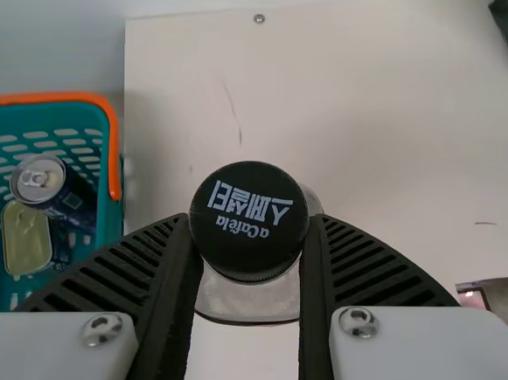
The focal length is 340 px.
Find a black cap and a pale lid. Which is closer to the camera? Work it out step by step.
Black cap: at (249, 221), depth ≈ 10.9 cm
Pale lid: at (26, 239), depth ≈ 41.9 cm
Comparison: 10.9 < 41.9
Answer: black cap
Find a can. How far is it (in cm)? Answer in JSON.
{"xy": [41, 180], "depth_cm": 34.0}
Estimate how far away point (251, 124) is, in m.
0.386
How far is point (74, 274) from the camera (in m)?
0.088
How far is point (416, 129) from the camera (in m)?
0.388
